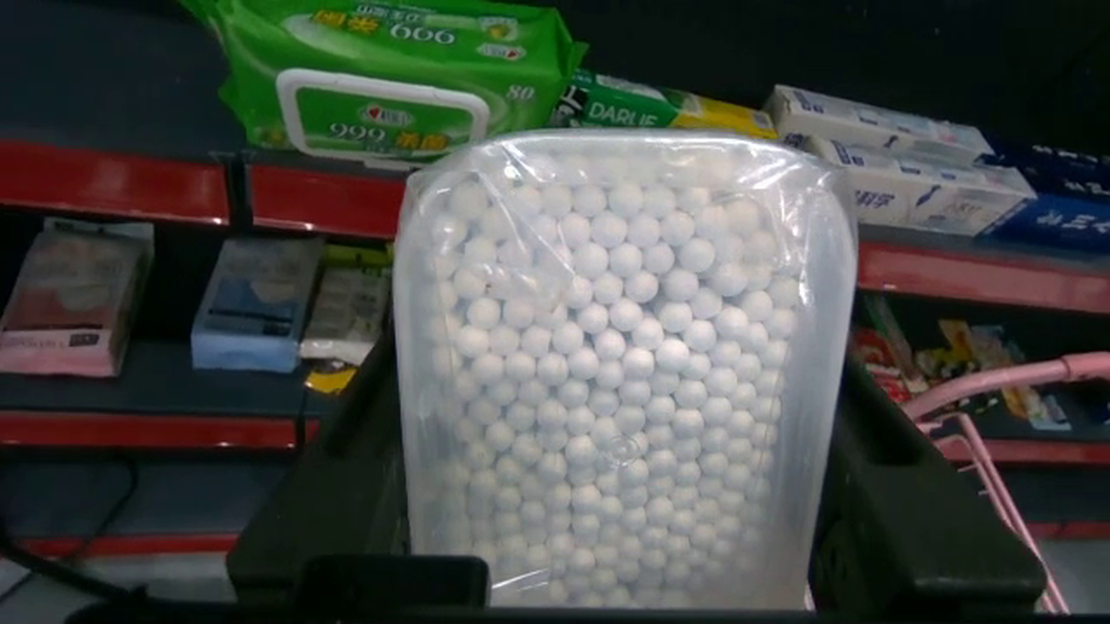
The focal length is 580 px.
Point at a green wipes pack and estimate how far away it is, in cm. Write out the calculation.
Position in the image: (375, 78)
Opposite edges: (229, 80), (568, 80)
Size in the image = 568 − 229 = 339 px
Physical size ≈ 18.5 cm
Distance from the camera = focal length × physical size ÷ size in the image = 580 × 18.5 ÷ 339 = 31.7 cm
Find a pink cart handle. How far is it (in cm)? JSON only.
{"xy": [1081, 366], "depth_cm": 52.3}
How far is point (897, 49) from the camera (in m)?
0.629
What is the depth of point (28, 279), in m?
0.664
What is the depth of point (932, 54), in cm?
63.9
